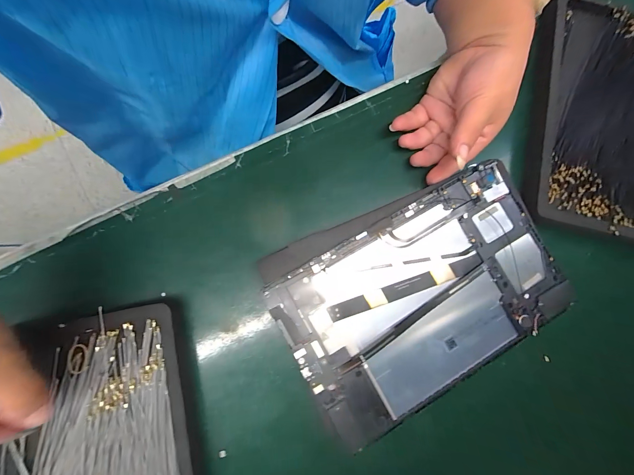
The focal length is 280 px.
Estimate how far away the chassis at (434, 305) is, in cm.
23.7
